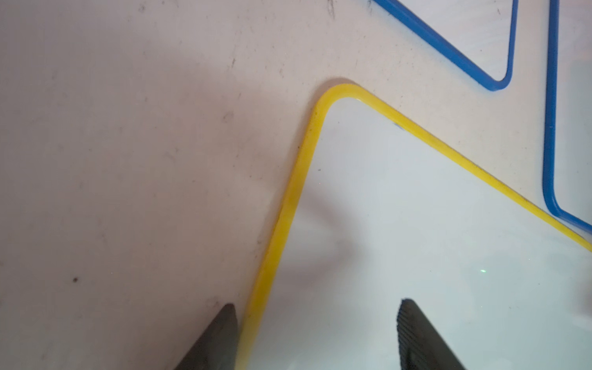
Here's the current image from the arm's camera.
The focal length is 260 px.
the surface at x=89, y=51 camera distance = 0.088 meters
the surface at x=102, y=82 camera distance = 0.089 meters
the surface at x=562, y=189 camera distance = 0.208 meters
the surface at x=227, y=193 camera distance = 0.104 meters
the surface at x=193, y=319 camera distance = 0.098 meters
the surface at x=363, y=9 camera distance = 0.133 meters
